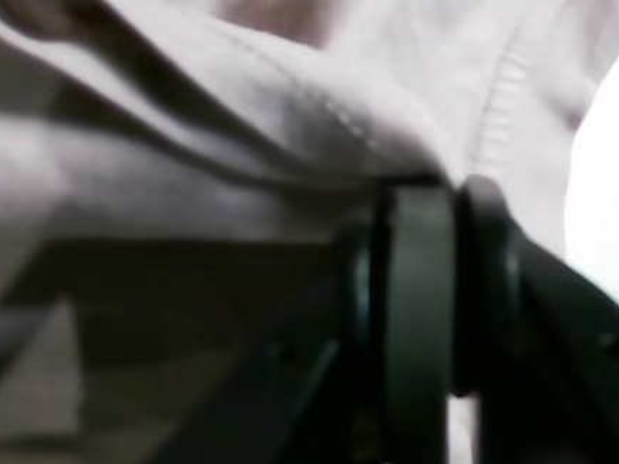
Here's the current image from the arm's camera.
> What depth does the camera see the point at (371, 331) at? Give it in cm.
About 9.6 cm.
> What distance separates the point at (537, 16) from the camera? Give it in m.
Looks like 0.186 m.
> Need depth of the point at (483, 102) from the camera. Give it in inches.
I'd estimate 7.1 in.
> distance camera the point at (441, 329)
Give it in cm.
Looks like 9.3 cm.
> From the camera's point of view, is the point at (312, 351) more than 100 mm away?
No.
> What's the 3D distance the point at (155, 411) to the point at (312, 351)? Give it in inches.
2.3 in
